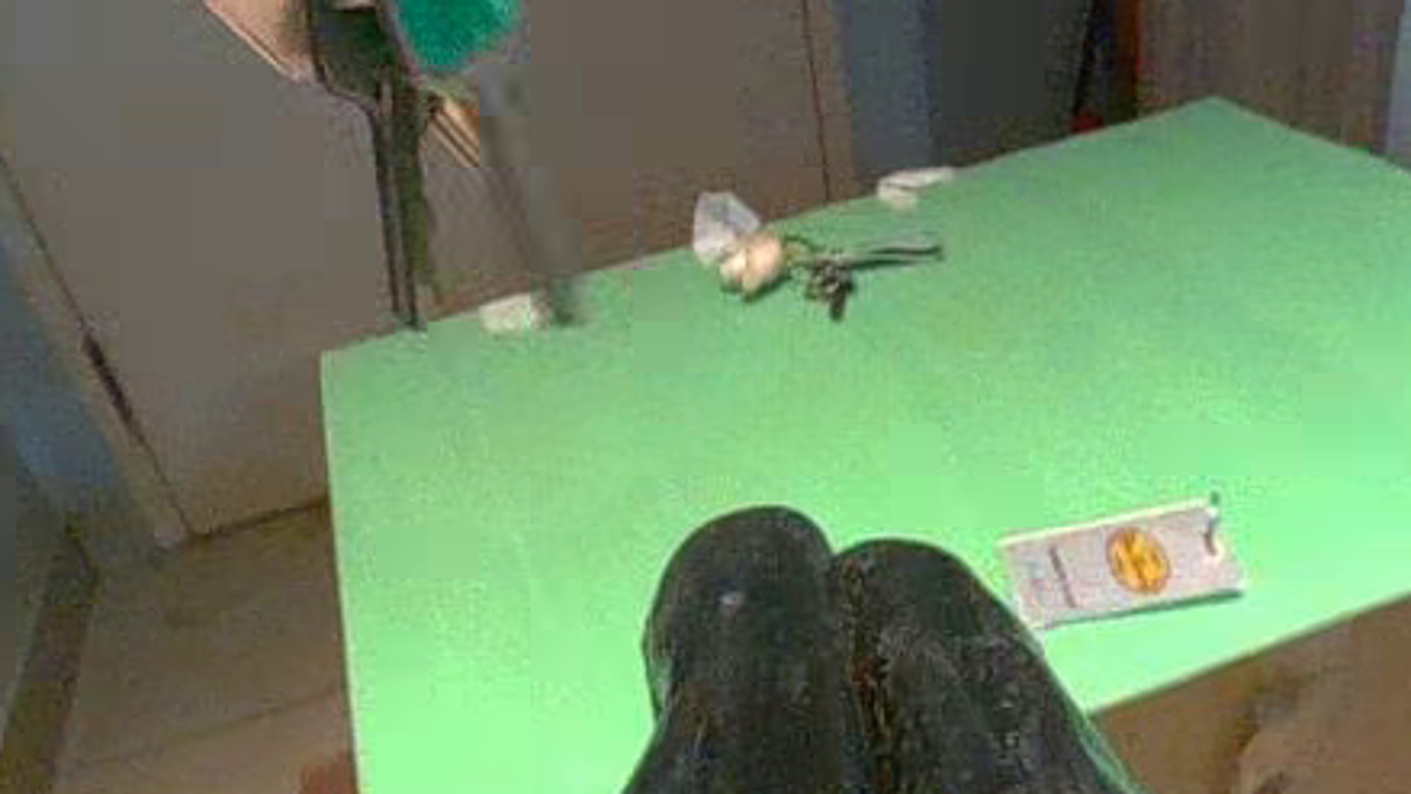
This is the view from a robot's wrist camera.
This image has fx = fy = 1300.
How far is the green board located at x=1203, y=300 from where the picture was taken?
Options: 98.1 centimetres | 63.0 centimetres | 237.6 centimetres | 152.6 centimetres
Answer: 63.0 centimetres
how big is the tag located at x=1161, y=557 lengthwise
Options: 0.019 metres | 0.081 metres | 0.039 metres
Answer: 0.081 metres
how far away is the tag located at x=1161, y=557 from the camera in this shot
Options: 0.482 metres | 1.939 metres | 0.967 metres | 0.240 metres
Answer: 0.482 metres
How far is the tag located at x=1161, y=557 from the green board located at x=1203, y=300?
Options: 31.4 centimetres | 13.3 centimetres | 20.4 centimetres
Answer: 20.4 centimetres
